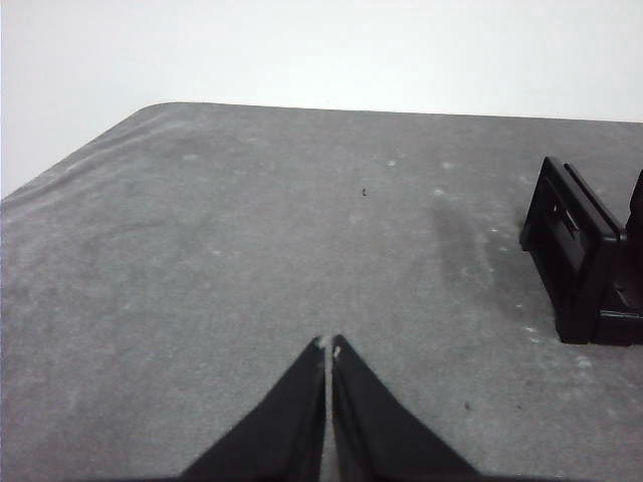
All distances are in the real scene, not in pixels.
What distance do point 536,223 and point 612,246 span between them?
0.116 metres

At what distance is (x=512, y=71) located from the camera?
64.9 centimetres

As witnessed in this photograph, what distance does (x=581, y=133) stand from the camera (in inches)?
24.43

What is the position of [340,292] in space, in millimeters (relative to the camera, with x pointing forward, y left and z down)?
(329, -8, 37)

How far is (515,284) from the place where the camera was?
0.340m

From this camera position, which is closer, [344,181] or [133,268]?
[133,268]

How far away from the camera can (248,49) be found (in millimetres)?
673

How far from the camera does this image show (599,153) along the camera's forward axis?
1.841 feet

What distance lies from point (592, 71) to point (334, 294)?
0.550 meters

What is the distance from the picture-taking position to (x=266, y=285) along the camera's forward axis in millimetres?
335

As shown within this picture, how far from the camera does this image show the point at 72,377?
0.860 ft

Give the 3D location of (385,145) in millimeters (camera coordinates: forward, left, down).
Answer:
(575, -71, -122)

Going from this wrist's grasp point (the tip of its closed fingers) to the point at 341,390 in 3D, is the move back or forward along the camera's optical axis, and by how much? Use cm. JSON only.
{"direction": "back", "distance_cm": 2.7}

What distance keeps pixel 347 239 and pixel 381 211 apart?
0.198ft

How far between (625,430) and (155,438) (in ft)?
0.793

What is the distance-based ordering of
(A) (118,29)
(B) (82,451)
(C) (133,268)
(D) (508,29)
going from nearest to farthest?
(B) (82,451), (C) (133,268), (D) (508,29), (A) (118,29)

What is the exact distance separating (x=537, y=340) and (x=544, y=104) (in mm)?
492

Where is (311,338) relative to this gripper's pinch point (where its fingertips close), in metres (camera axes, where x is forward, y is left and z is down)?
(0.166, 0.012, 0.032)

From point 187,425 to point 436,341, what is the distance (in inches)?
6.06

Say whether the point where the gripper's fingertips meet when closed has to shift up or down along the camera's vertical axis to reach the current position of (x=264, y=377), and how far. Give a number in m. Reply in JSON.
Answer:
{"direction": "down", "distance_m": 0.049}

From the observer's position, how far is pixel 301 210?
0.430 m

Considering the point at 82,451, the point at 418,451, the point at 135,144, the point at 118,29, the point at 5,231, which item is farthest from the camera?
the point at 118,29

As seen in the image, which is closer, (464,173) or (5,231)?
(5,231)

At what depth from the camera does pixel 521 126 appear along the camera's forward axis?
642 millimetres

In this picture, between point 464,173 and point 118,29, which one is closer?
point 464,173

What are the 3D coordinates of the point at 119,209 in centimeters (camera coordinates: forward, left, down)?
(42.9, 19.7, -3.0)

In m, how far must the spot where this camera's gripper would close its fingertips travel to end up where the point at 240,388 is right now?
0.152
